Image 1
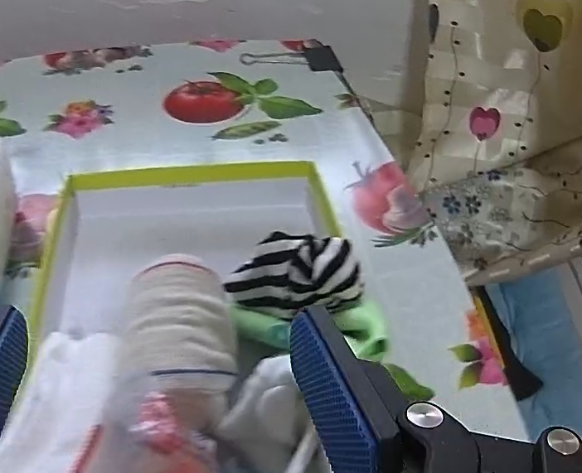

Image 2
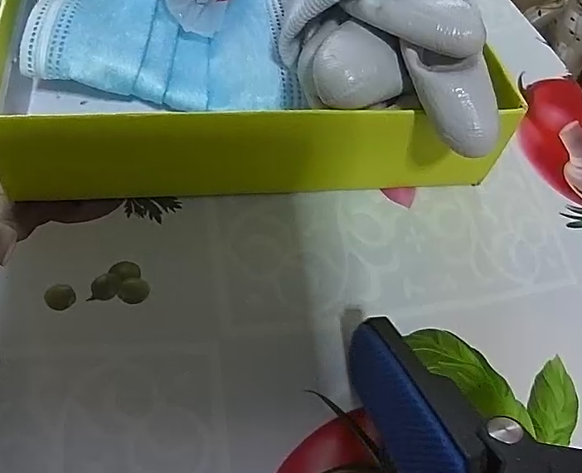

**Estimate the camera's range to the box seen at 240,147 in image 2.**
4.8 in or so.

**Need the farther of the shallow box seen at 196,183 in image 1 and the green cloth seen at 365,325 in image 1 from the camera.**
The shallow box, it's more distant.

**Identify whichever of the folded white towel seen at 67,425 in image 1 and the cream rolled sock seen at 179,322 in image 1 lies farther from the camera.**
I think the cream rolled sock.

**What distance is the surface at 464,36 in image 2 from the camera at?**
It's roughly 4.3 in from the lens.

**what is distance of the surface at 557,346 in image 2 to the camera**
The depth is 5.5 in.

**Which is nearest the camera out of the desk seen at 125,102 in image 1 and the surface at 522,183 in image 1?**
The desk seen at 125,102 in image 1, it seems.

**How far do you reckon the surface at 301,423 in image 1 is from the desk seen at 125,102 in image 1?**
approx 12.5 in

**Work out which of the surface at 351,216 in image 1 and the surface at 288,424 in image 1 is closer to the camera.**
It's the surface at 288,424 in image 1.

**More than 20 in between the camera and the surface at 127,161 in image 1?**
no

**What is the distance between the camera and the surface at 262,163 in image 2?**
About 5.1 in from the camera.

